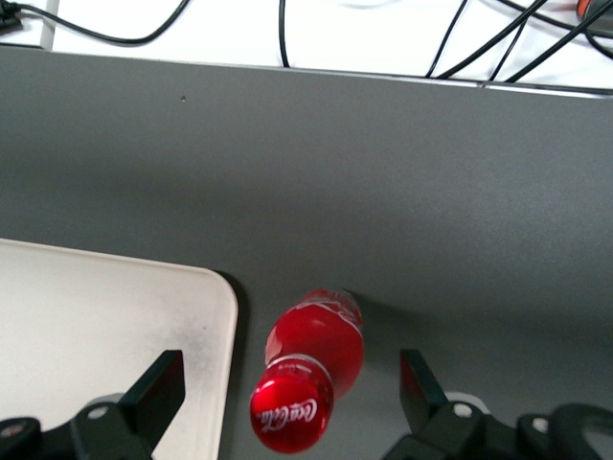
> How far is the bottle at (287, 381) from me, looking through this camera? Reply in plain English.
The z-distance from the camera to the bottle at (287, 381) is 12.1 centimeters.
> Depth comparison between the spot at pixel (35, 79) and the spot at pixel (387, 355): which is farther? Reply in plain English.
Measured from the camera, the farther of the spot at pixel (35, 79) and the spot at pixel (387, 355) is the spot at pixel (35, 79).
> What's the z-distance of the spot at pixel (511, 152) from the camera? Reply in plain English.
Measured from the camera, the spot at pixel (511, 152) is 29.1 centimeters away.
